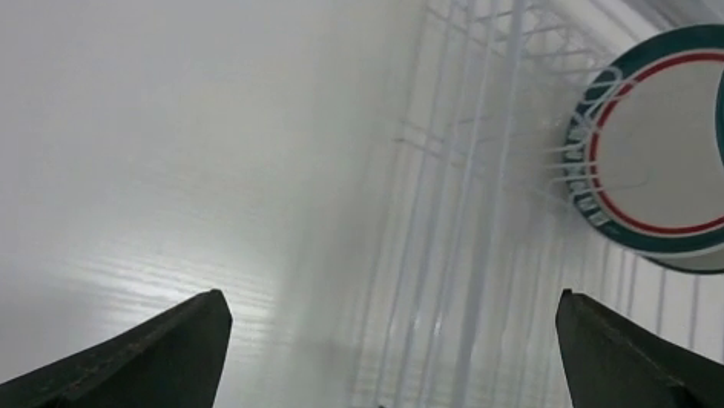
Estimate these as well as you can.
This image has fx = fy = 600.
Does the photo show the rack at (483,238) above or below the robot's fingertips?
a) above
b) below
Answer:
a)
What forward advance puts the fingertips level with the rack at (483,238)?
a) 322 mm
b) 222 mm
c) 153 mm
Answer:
b)
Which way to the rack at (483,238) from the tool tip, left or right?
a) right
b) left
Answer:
a)
